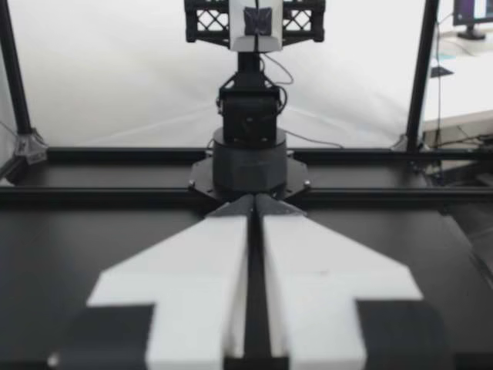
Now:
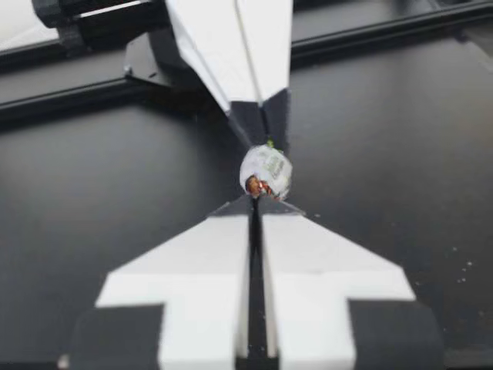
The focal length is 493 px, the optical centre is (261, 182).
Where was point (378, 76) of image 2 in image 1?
[376, 227]
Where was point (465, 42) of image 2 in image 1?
[445, 215]
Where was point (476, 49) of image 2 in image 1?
[452, 220]
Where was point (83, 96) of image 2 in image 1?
[153, 195]
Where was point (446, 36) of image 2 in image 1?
[432, 208]
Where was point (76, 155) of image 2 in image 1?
[142, 237]
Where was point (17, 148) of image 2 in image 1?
[98, 223]
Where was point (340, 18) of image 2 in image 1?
[356, 178]
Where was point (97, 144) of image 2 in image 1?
[159, 233]
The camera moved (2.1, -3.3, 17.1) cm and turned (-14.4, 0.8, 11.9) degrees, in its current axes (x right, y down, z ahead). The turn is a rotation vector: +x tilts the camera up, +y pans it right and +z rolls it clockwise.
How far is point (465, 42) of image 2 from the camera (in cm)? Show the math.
Same point in image 1: (445, 215)
Lens distortion: small
With the camera's turn undone = (445, 215) rotated by (14.4, -0.8, -11.9) degrees = (432, 52)
Disparity in x = 432 - 465 = -33 px
Pixels from centre = 432 - 261 = 171 px
Depth = (focal length * move right - pixels from centre * move ahead) / disparity = (493 * 2.1 - 171 * 17.1) / (-33) = (1035.3 - 2924.1) / (-33) = -1888.8 / (-33) = 57.2 cm
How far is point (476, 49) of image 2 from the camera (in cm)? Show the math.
Same point in image 1: (452, 220)
Lens distortion: small
With the camera's turn undone = (452, 220) rotated by (14.4, -0.8, -11.9) degrees = (439, 56)
Disparity in x = 439 - 476 = -37 px
Pixels from centre = 439 - 261 = 178 px
Depth = (focal length * move right - pixels from centre * move ahead) / disparity = (493 * 2.1 - 178 * 17.1) / (-37) = (1035.3 - 3043.8) / (-37) = -2008.5 / (-37) = 54.3 cm
